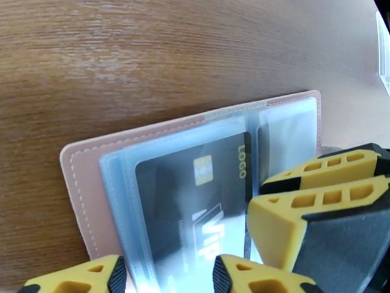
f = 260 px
Input: How far across, left or right, is the dark credit card @ (x=197, y=199) from the jaws?
Output: Right: 0.8 centimetres
Input: In the gripper's own frame, what's the up/down move from the current aim to the dark credit card @ (x=197, y=199)?
Output: Up: 1.2 centimetres
Input: In the direction the gripper is pointing, how far off is the dark credit card @ (x=197, y=199)?
Output: Around 2.4 centimetres
